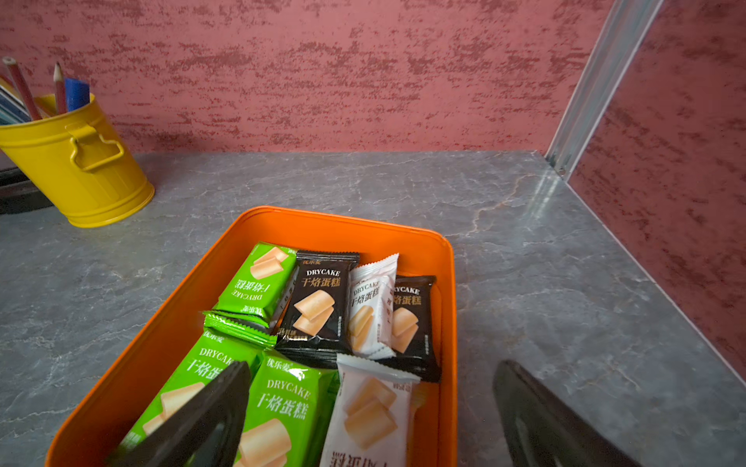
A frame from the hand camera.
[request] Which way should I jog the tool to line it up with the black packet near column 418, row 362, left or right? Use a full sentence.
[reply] To center on the black packet near column 418, row 362, the arm must translate right.
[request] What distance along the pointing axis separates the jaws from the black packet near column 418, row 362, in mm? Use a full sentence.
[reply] The forward offset of the black packet near column 418, row 362 from the gripper's fingertips along the gripper's pointing direction is 66 mm.
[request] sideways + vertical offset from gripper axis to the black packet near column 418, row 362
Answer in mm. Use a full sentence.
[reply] Aligning the claw with the black packet near column 418, row 362 in the gripper's frame takes 35 mm right and 76 mm down.
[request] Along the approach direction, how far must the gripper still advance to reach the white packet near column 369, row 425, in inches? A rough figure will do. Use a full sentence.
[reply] In the gripper's forward direction, the gap from the tips to the white packet near column 369, row 425 measures 1 in.
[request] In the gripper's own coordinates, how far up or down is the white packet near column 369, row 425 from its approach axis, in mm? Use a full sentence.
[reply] For the arm to point straight at the white packet near column 369, row 425, its up/down shift in the gripper's frame is 71 mm down.
